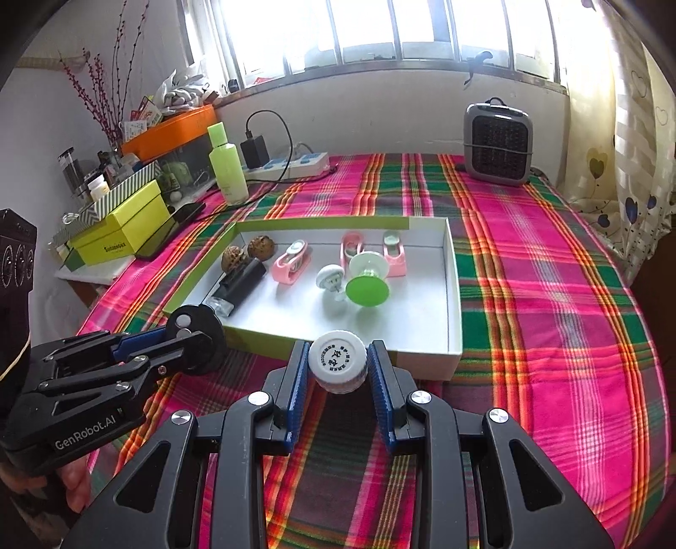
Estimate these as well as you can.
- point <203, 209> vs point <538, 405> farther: point <203, 209>
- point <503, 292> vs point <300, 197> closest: point <503, 292>
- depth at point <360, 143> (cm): 58.2
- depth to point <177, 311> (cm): 14.7
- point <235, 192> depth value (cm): 41.9
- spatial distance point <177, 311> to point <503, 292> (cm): 25.5
